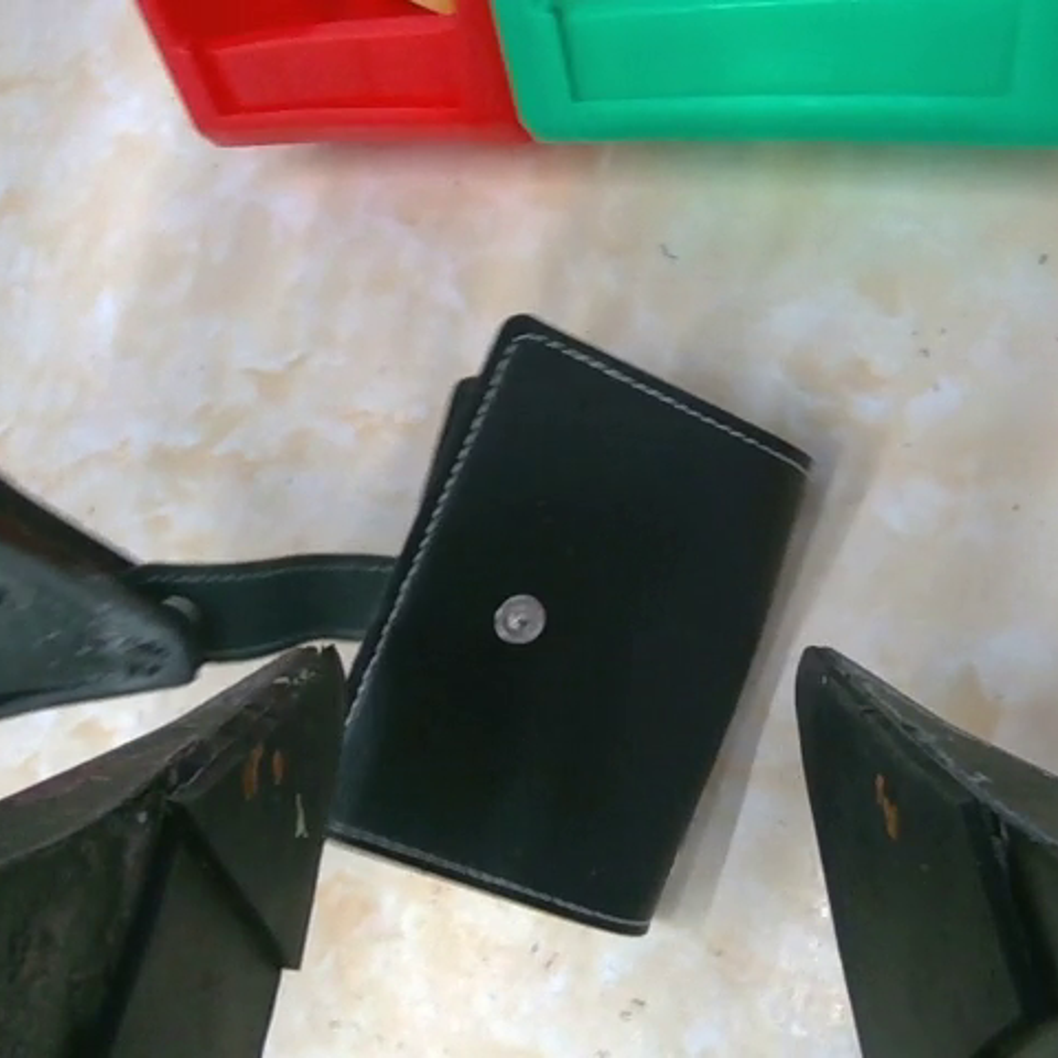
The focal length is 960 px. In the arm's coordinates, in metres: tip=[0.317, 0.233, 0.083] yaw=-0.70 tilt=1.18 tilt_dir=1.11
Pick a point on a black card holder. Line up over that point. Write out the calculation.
Black card holder: pixel (558, 649)
Going straight down, the gripper lands at: (671, 688)
Gap right in the image ≈ -0.016 m
Gap up in the image ≈ 0.007 m
Image right, in the arm's axes = (cos(yaw), sin(yaw)) = (cos(-0.70), sin(-0.70)) = (0.765, -0.644)
Image up, in the arm's axes = (-sin(yaw), cos(yaw)) = (0.644, 0.765)
Move = gap right × image right + gap up × image up = -0.016 × (0.765, -0.644) + 0.007 × (0.644, 0.765) = (-0.008, 0.016) m
Target = tip + move = (0.317, 0.233) + (-0.008, 0.016) = (0.309, 0.249) m
Distance to move = √((-0.008)² + 0.016²) = 0.018 m
Already lined up (within 0.02 m)? 0.018 < 0.02, so yes
